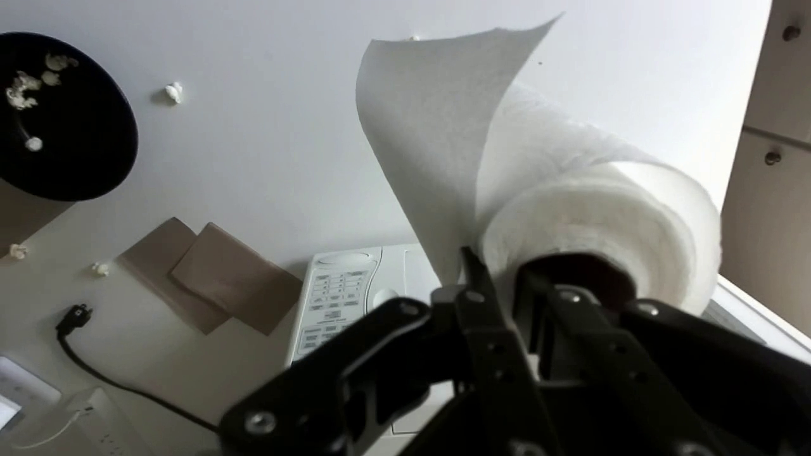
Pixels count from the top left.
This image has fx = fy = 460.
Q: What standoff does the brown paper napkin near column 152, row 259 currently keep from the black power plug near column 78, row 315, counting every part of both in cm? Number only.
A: 8.9
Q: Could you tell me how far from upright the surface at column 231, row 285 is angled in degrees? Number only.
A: 88
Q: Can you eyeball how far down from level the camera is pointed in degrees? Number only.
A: 66
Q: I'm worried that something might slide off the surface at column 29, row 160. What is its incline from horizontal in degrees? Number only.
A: 36
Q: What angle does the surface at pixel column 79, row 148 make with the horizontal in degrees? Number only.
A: 7
